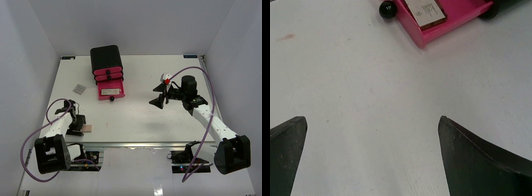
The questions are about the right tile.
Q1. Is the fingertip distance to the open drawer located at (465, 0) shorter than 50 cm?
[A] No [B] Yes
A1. [B]

